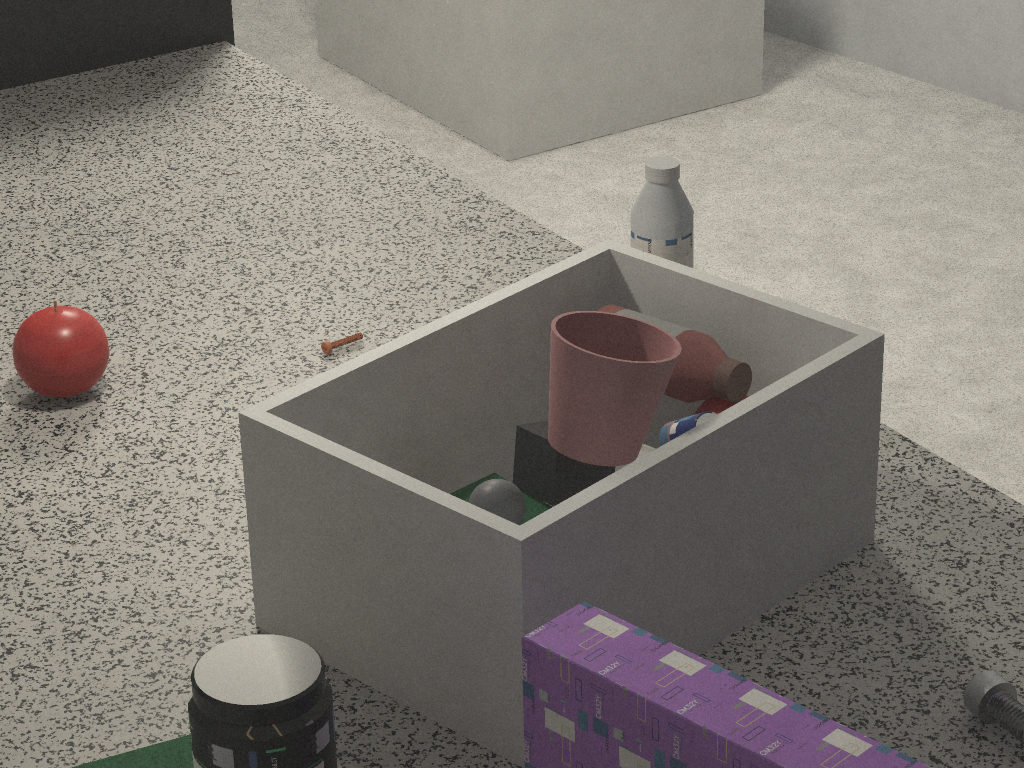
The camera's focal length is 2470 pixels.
depth from camera for the jar at pixel 261,706 ~141 centimeters.
How far into the scene is the cup at pixel 603,388, counting from the camera? ~165 centimeters.
Does the surface at 403,668 lie beyond 380 centimeters of the camera? (yes/no) No.
